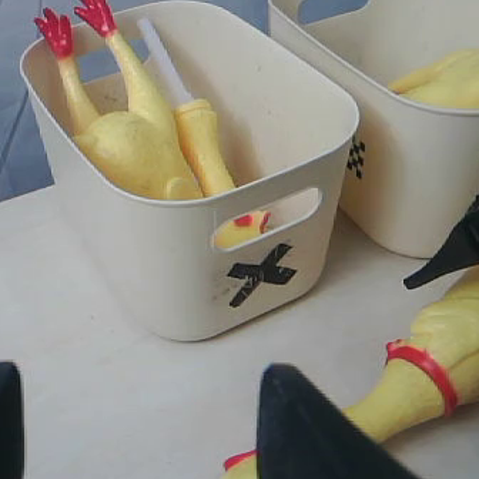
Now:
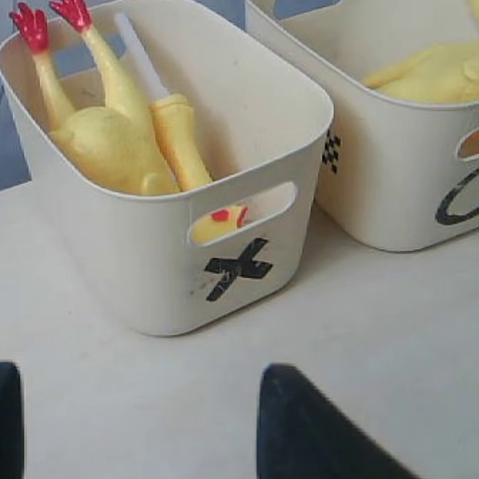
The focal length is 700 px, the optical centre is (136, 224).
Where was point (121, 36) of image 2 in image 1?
[145, 41]
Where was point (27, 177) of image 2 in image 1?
[51, 181]
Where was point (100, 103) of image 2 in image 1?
[124, 108]
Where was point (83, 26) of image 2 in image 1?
[107, 31]
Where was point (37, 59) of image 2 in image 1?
[61, 64]
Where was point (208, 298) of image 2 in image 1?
[231, 304]
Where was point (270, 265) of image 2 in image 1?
[293, 271]
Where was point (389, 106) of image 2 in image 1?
[416, 111]
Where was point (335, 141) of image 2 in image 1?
[360, 147]
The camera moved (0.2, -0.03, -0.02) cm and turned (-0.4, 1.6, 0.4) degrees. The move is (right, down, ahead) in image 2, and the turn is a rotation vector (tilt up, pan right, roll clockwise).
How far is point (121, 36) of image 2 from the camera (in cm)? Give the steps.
In image 1: (145, 41)
Lens distortion: small
Without the rotation = (145, 41) rotated by (0.4, -1.6, -0.4) degrees = (124, 36)
Parallax in x = 124 - 121 = 3 px, too small to triangulate
Estimated depth ≈ 60.1 cm
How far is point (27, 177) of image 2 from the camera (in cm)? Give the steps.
In image 1: (51, 181)
Lens distortion: small
Without the rotation = (51, 181) rotated by (0.4, -1.6, -0.4) degrees = (31, 177)
Parallax in x = 31 - 27 = 4 px, too small to triangulate
Estimated depth ≈ 85.7 cm
